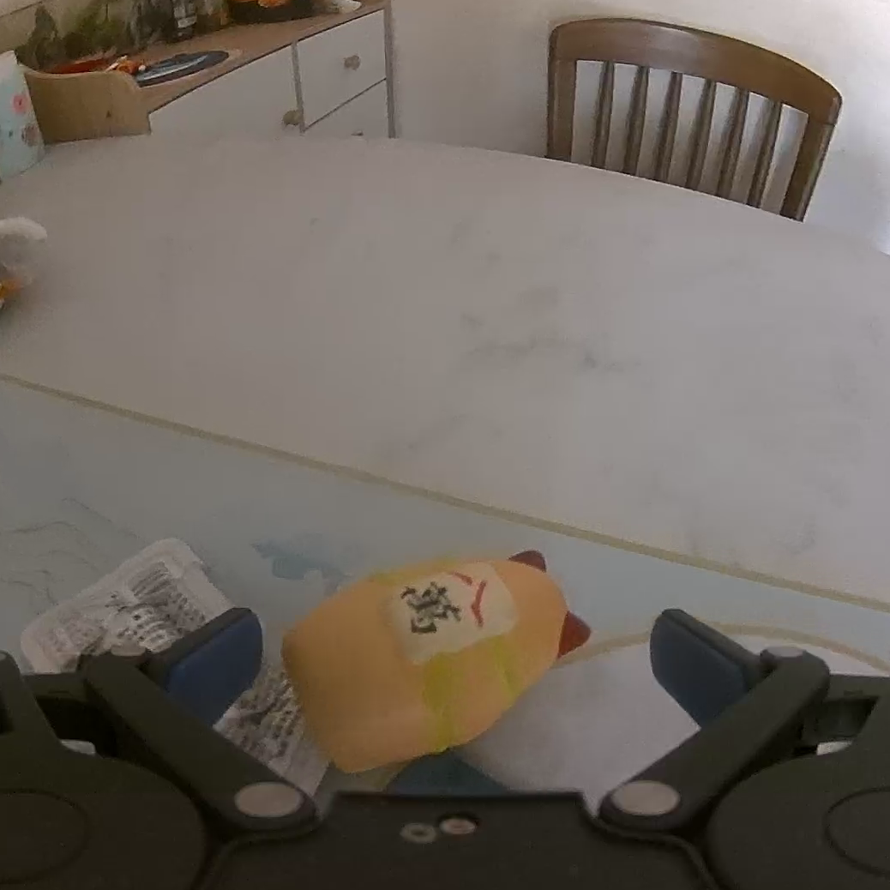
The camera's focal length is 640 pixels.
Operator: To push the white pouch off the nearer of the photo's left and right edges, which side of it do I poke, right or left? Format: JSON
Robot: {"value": "right"}
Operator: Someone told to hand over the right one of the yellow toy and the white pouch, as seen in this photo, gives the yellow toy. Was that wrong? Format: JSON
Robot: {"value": "no"}
